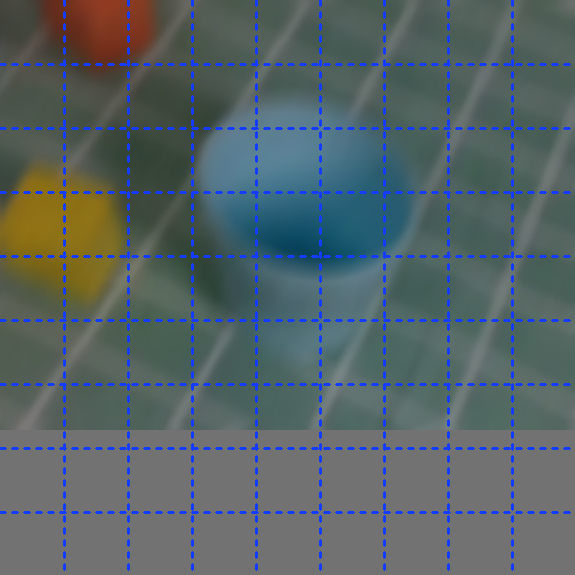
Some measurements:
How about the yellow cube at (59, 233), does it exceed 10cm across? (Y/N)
N
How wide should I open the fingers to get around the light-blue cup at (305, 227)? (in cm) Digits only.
7.4
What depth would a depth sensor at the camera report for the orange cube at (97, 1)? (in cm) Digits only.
44.3
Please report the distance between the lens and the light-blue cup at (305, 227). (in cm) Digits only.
41.2
